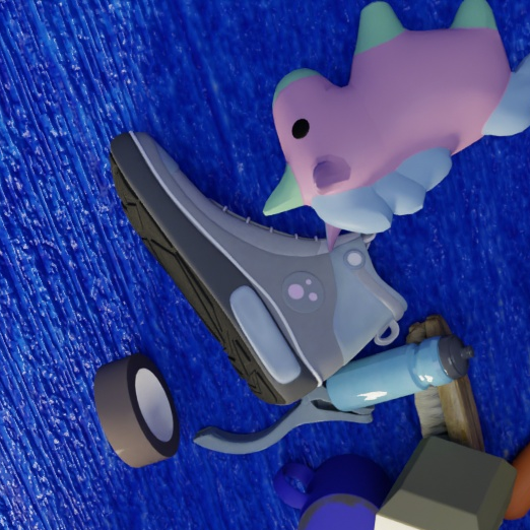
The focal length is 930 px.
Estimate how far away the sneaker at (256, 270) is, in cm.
75.9
